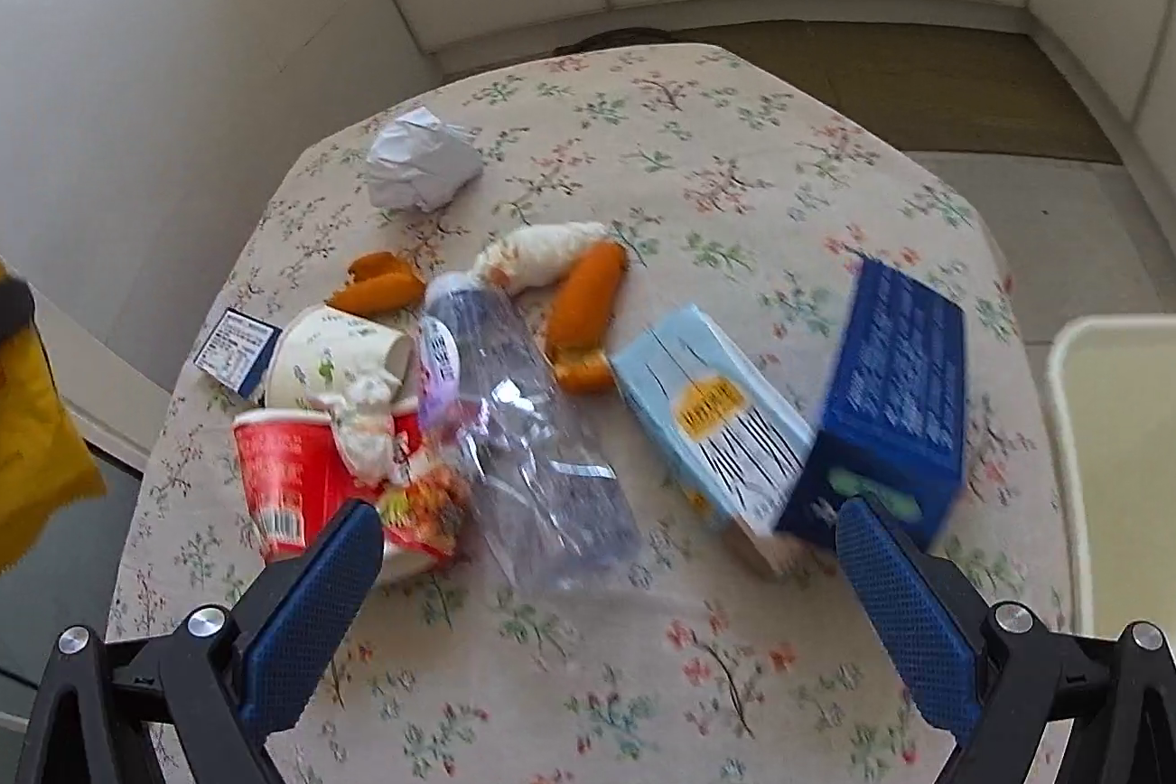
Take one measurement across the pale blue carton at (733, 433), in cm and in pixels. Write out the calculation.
Real size ≈ 5.4 cm
Edge pixels: (677, 478), (782, 396)
Size in pixels = √((782 - 677)² + (478 - 396)²) = 133 px
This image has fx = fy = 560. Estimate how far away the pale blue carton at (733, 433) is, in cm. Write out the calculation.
Distance from the camera = focal length · real size / size in pixels = 560 · 5.4 / 133 = 22.7 cm
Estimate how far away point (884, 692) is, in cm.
17.5
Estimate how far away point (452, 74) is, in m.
1.055
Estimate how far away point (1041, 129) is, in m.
0.623
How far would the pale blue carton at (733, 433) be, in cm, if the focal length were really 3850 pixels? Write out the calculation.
Distance from the camera = focal length · real size / size in pixels = 3850 · 5.4 / 133 = 156.3 cm
